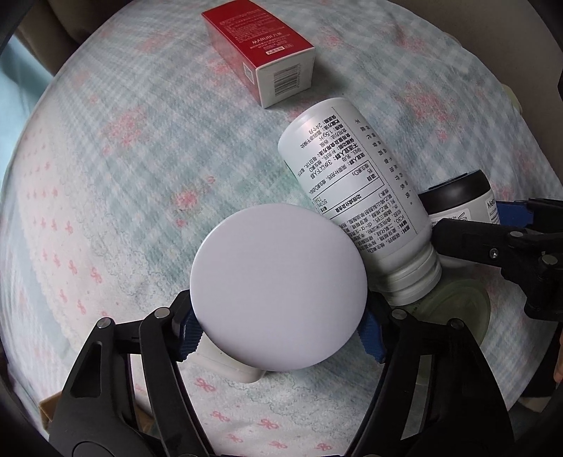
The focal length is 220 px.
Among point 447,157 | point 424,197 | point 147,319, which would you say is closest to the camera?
point 147,319

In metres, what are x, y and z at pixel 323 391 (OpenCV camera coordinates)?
(0.030, 0.125, 0.114)

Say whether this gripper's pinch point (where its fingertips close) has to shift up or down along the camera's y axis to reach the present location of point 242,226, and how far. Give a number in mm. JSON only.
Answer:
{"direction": "up", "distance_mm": 31}

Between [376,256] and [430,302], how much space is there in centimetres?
4.5

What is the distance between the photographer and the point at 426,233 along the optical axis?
84mm

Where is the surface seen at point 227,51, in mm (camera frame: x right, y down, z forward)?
(-40, -120, 121)

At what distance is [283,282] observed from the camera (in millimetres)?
76

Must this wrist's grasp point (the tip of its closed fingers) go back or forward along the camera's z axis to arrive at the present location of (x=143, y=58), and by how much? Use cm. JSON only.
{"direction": "forward", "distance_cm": 2.0}

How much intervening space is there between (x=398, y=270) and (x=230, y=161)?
0.375 ft

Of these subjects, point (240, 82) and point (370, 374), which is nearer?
point (370, 374)

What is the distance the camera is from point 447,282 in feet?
0.289

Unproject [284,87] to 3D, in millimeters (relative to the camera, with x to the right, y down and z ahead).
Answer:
(2, -85, 126)

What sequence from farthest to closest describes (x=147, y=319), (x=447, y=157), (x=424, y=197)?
(x=447, y=157) > (x=424, y=197) > (x=147, y=319)

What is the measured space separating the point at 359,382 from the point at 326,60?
24.6 cm

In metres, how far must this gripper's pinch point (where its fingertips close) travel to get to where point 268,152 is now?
0.075

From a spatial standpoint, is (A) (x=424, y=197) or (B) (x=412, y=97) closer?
(A) (x=424, y=197)

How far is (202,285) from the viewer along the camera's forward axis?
3.06 inches

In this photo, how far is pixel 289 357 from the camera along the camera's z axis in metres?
0.073

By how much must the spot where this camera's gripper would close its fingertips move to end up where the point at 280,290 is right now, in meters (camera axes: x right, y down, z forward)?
(0.000, -0.008, -0.055)

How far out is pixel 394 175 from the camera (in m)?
0.086

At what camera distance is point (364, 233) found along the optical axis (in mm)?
88

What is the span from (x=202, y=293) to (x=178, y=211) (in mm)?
72

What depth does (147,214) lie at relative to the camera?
0.425 feet

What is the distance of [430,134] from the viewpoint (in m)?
0.129

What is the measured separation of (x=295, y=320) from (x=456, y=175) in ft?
0.507

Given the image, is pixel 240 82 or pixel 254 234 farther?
pixel 240 82

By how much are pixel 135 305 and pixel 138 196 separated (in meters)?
0.081
